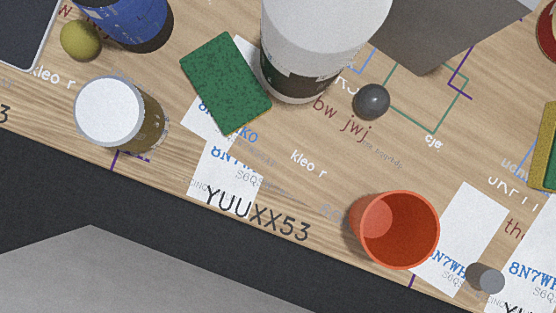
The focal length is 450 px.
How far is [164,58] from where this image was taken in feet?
1.73

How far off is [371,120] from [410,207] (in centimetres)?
12.0

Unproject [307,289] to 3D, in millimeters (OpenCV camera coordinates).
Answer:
(83, 368, 1223)

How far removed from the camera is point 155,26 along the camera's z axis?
1.552ft

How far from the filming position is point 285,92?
475 mm

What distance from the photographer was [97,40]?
0.50m

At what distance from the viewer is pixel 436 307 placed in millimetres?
1238

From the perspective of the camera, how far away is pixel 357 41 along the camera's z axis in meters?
0.30

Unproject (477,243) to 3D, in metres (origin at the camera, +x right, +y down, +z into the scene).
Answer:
(0.238, 0.104, 0.539)

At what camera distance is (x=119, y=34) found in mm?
452

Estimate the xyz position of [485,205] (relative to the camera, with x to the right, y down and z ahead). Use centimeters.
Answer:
(24.6, 5.9, 54.1)

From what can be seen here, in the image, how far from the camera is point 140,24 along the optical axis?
0.44m

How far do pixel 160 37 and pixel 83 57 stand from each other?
0.09 metres

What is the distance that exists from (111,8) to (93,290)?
57.1cm

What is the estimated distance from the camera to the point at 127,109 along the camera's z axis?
404mm
